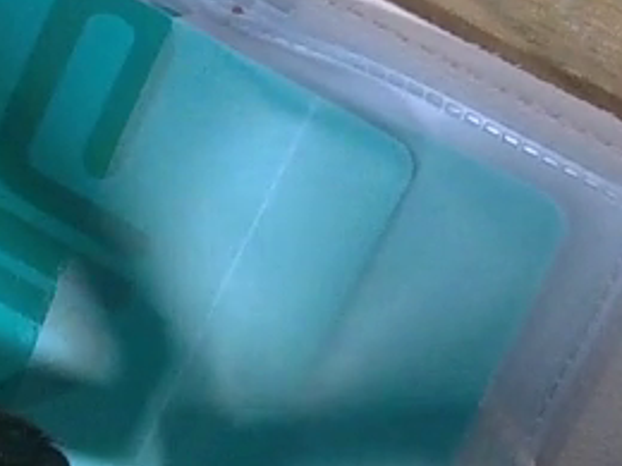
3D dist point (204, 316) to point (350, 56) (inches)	1.2
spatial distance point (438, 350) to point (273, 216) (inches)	0.8
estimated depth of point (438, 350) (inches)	3.6
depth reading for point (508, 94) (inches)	3.7
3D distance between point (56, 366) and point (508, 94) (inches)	2.2
